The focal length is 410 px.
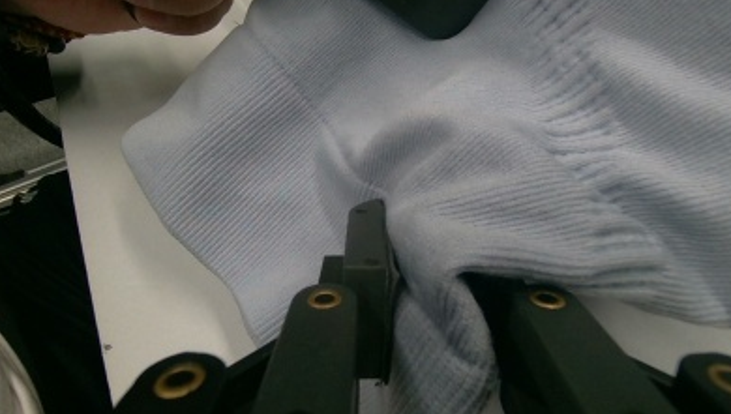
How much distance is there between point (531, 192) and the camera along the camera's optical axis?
79 mm

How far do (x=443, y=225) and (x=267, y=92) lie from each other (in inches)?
3.14

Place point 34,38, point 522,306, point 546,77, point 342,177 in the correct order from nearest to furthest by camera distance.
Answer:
point 522,306 < point 546,77 < point 342,177 < point 34,38

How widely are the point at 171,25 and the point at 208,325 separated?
0.399ft

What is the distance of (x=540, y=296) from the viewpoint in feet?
0.234

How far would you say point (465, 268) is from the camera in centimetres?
7.4

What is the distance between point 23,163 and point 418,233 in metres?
1.488

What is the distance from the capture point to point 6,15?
17.4 centimetres

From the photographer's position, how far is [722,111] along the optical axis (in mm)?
77

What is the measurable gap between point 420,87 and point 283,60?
0.046 metres

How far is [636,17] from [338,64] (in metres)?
0.081

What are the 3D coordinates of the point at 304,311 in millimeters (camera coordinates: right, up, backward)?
(-10, -17, -66)

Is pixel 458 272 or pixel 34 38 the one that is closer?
pixel 458 272

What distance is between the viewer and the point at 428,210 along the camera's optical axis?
0.086m

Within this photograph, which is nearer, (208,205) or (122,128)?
(208,205)

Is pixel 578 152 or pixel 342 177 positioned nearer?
pixel 578 152

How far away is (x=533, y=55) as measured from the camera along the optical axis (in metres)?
0.097

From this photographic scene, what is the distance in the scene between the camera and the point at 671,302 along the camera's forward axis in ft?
0.261

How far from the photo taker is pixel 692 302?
0.079 metres

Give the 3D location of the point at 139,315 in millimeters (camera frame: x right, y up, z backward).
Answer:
(-78, -38, -142)

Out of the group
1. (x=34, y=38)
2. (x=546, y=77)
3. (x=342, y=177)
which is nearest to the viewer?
(x=546, y=77)

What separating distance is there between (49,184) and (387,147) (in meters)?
0.319

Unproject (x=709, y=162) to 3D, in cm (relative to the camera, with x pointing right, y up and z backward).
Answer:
(6.8, 0.9, -7.8)
